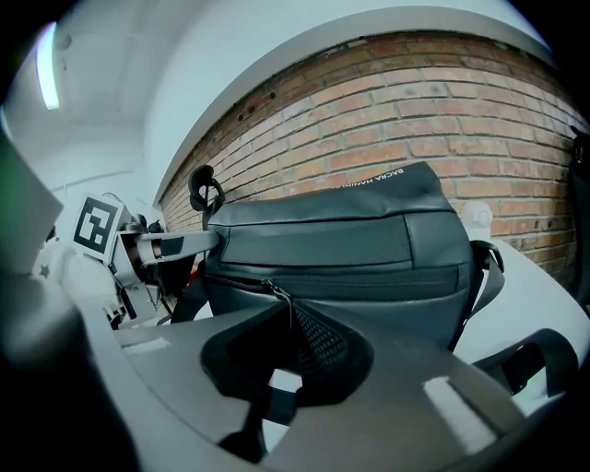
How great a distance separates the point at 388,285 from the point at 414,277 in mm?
22

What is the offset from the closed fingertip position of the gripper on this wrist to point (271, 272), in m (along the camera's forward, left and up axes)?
(0.029, 0.016, 0.013)

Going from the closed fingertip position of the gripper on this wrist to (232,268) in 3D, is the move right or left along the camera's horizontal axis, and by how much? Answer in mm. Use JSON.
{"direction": "left", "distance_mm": 63}

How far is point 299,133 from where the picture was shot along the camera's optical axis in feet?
1.370

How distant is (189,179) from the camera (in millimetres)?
406

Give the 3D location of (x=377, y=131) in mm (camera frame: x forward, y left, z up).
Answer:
(303, -234, 286)

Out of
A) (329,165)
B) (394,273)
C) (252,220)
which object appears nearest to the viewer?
(394,273)

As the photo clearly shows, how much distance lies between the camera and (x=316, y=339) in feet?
0.244

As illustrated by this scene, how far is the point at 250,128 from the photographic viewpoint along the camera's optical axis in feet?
1.657

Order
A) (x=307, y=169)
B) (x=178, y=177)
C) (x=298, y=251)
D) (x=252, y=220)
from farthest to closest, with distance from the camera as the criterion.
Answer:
(x=178, y=177) > (x=307, y=169) > (x=252, y=220) > (x=298, y=251)

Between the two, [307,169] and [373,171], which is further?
[307,169]

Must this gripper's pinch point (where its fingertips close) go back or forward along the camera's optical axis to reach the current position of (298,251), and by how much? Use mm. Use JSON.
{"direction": "forward", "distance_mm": 24}

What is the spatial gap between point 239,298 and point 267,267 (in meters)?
0.048

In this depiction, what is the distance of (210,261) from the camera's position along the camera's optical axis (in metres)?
0.167

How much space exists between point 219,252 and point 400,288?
20.1 centimetres

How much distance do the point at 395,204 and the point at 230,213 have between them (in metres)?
0.193

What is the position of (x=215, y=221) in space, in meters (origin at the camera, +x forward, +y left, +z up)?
(0.193, 0.119, 0.017)

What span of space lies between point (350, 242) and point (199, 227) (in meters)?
1.207

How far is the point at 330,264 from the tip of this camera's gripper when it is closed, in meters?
0.048

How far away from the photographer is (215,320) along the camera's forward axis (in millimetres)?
62

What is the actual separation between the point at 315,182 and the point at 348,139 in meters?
0.170

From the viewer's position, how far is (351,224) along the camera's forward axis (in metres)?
0.105

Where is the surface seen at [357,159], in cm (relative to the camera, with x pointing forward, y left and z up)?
(35.9, -18.5, 21.7)

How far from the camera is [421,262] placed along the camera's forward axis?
86mm

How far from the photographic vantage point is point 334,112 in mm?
340

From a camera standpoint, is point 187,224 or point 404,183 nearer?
point 404,183

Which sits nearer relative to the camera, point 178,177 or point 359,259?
point 359,259
